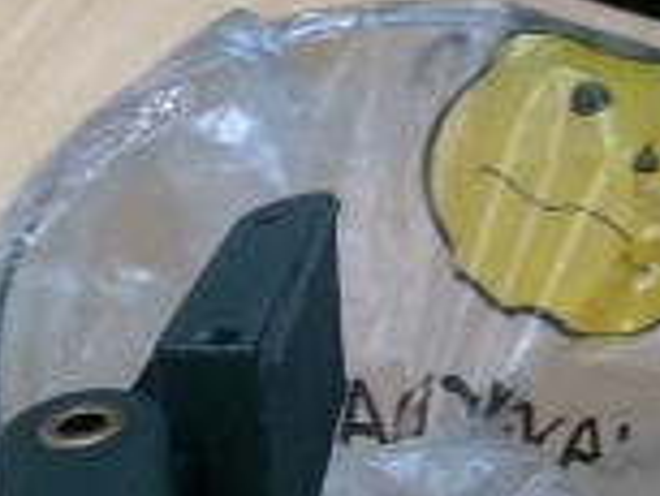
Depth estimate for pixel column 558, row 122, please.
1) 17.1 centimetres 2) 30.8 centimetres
1)
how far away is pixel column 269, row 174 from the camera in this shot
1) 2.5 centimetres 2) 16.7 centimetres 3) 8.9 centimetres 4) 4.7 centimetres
2)
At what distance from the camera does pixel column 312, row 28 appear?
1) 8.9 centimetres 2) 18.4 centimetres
2)
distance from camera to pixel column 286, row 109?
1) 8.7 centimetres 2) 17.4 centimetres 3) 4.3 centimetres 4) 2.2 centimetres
2)
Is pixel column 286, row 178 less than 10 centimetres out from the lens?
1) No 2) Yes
1)
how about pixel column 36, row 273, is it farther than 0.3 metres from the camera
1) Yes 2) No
2)
